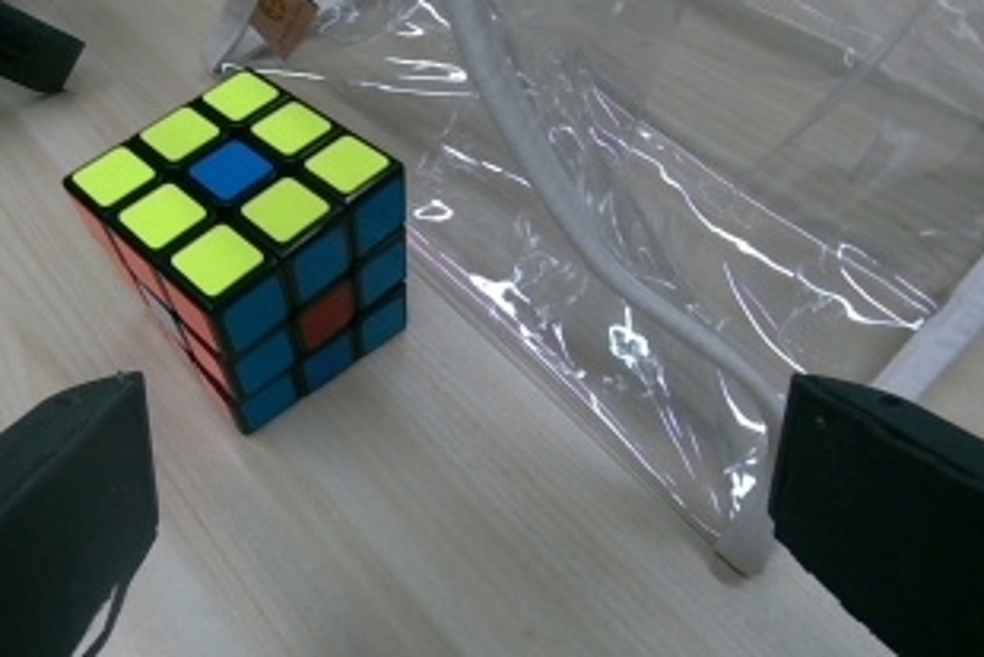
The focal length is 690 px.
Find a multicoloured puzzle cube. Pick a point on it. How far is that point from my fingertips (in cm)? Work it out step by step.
Where the fingertips would meet: at (456, 392), depth ≈ 11.2 cm
Multicoloured puzzle cube: at (242, 207), depth ≈ 14.8 cm
Ahead = object depth - fingertip depth = 14.8 - 11.2 = 3.6 cm
Right of the fingertips ≈ -4.3 cm
Down from the fingertips ≈ -3.7 cm
Total distance = √(ahead² + right² + down²) = √(3.6² + (-4.3)² + (-3.7)²) = 6.7 cm
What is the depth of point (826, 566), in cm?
8.3
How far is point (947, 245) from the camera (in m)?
0.211
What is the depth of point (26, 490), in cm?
6.2
